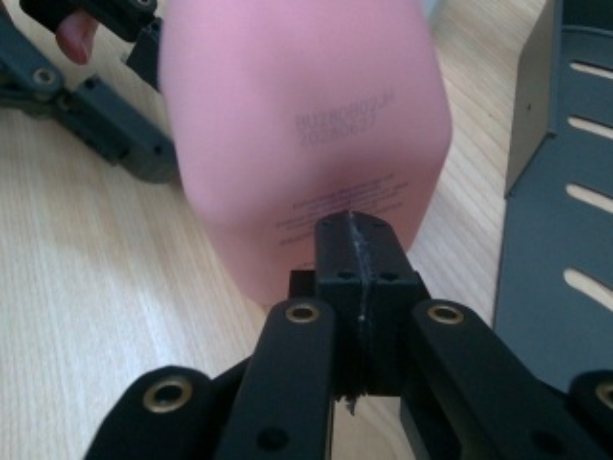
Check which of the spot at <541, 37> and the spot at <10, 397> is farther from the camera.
The spot at <541, 37>

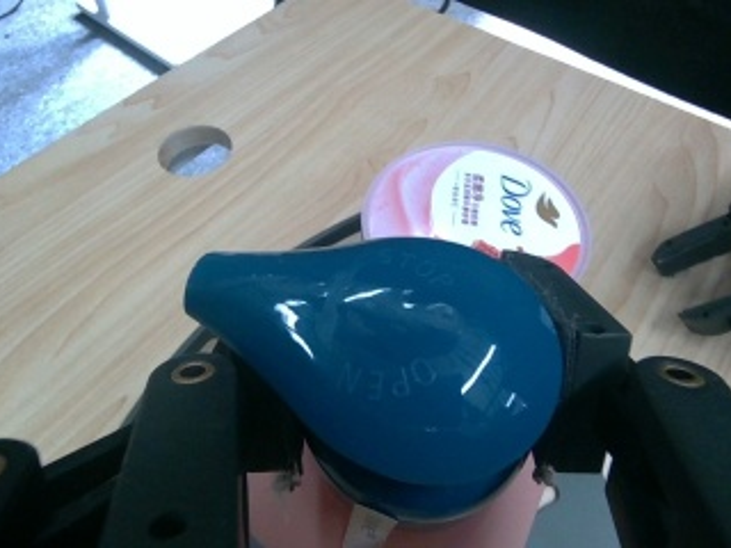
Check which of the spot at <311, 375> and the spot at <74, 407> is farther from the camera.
The spot at <74, 407>

